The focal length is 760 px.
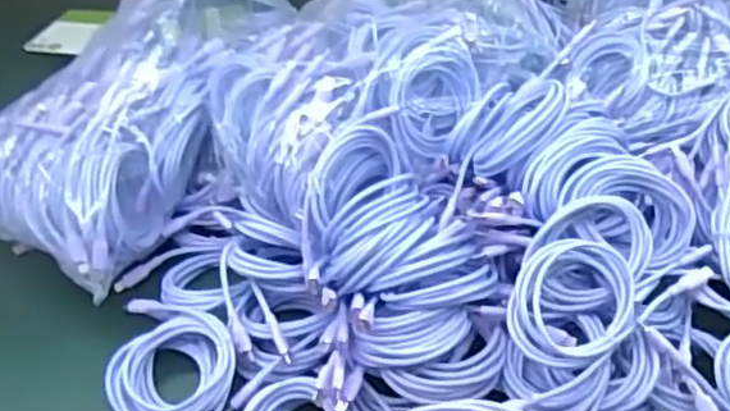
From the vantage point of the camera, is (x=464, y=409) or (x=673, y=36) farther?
(x=673, y=36)

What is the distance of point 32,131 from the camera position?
1.983 ft

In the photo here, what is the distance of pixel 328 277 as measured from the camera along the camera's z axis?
0.529m

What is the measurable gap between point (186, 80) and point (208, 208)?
108 mm

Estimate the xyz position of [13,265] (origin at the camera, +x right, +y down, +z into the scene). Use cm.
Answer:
(-28.7, 4.9, 65.3)

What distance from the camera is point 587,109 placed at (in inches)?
22.23

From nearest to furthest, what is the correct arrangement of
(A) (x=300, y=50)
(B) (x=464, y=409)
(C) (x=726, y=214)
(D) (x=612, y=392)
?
1. (B) (x=464, y=409)
2. (D) (x=612, y=392)
3. (C) (x=726, y=214)
4. (A) (x=300, y=50)

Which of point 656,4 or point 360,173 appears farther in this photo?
point 656,4

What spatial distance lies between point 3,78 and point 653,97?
27.03 inches

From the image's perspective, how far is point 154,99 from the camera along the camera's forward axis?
0.619m

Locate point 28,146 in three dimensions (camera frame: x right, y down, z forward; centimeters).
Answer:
(-25.1, -4.4, 59.5)

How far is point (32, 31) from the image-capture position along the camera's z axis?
0.879m

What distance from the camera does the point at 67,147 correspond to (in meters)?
0.587

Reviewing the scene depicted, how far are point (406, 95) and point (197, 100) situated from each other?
0.167 metres

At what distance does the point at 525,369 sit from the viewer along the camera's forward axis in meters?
0.502

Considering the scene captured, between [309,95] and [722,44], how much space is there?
13.97 inches

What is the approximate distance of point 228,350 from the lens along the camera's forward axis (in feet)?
1.713

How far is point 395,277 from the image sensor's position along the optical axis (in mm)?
513

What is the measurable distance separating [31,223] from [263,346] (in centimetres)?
19.2

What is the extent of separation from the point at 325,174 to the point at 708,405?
0.948 feet

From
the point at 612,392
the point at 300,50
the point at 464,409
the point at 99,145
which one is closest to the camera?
the point at 464,409

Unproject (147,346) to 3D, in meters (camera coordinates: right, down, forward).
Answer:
(-0.149, 0.098, 0.545)

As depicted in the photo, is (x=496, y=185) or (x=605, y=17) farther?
(x=605, y=17)
